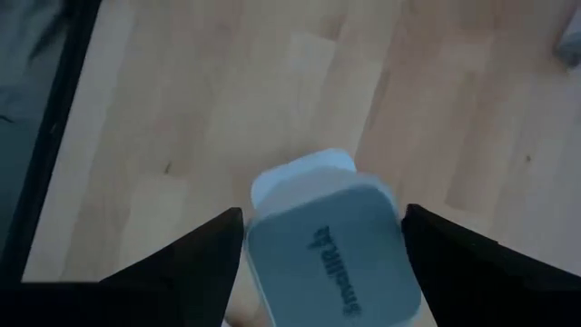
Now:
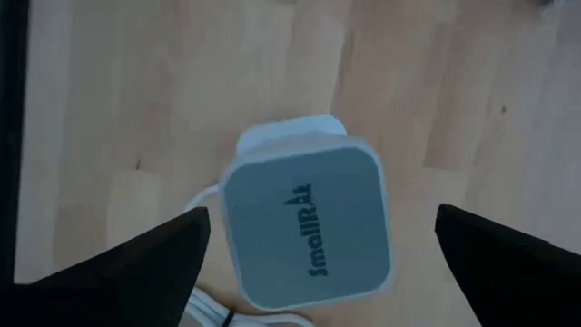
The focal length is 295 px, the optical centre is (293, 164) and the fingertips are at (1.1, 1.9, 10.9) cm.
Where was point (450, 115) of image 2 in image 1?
[475, 160]
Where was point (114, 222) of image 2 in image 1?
[134, 226]
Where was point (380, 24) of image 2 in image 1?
[415, 66]
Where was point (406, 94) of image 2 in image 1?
[432, 135]
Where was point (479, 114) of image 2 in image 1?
[504, 162]
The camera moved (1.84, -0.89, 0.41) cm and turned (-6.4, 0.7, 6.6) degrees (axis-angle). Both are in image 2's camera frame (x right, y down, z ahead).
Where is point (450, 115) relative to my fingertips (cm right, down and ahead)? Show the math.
Same point in image 1: (475, 160)
Lens distortion: small
Without the rotation = (475, 160) rotated by (6.4, -0.7, -6.6) degrees = (469, 106)
Parallax in x = 469 - 450 = 19 px
Pixels from centre = 469 - 293 = 176 px
Depth = (focal length * move right - pixels from centre * move ahead) / parallax = (295 * 1.84 - 176 * 0.41) / 19 = (542.8 - 72.16) / 19 = 470.64 / 19 = 24.8 cm
Right of the camera ~ 13.4 cm
Down from the camera ~ -4.2 cm
Offset = (right, down, depth) - fingertips = (13.4, -4.2, 24.8) - (1.1, 1.9, 10.9) = (12.3, -6.1, 13.9) cm
Between the fingers? no
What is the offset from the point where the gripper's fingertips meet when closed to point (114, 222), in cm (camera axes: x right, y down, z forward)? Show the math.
Same point in image 1: (134, 226)
Lens distortion: small
Without the rotation = (134, 226) rotated by (6.4, -0.7, -6.6) degrees = (139, 210)
Parallax in x = 139 - 114 = 25 px
Pixels from centre = 139 - 293 = -154 px
Depth = (focal length * move right - pixels from centre * move ahead) / parallax = (295 * 1.84 - (-154) * 0.41) / 25 = (542.8 - (-63.14)) / 25 = 605.94 / 25 = 24.2 cm
Right of the camera = (x - centre x) * depth / focal length = (114 - 293) * 24.2 / 295 = -14.7 cm
Down from the camera = (y - centre y) * depth / focal length = (222 - 164) * 24.2 / 295 = 4.8 cm
Offset = (right, down, depth) - fingertips = (-14.7, 4.8, 24.2) - (1.1, 1.9, 10.9) = (-15.8, 2.9, 13.3) cm
Between the fingers? no
